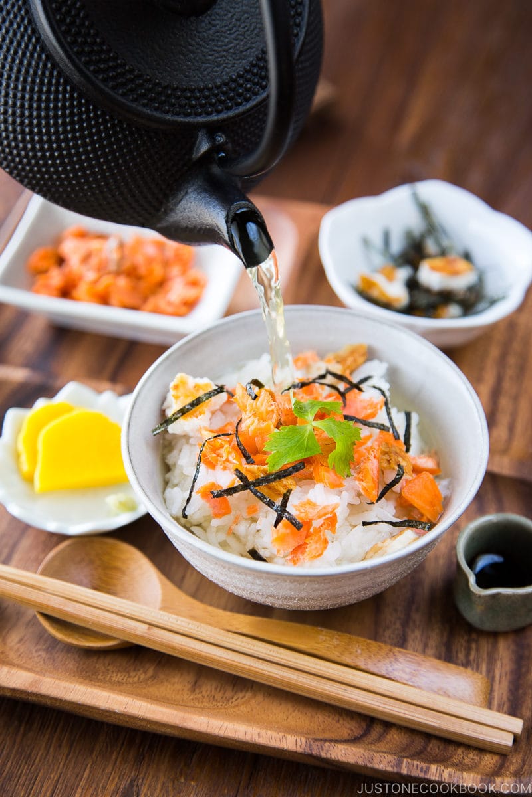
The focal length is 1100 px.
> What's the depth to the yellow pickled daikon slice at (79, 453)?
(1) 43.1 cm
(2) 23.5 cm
1
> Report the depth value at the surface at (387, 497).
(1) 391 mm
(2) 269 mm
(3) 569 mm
1
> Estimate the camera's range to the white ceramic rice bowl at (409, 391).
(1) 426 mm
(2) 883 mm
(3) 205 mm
1
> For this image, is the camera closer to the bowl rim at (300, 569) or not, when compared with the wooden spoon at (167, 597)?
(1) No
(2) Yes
2
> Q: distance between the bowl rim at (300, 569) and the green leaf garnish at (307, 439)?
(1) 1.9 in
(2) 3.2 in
1
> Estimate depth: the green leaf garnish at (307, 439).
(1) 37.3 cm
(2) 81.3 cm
1
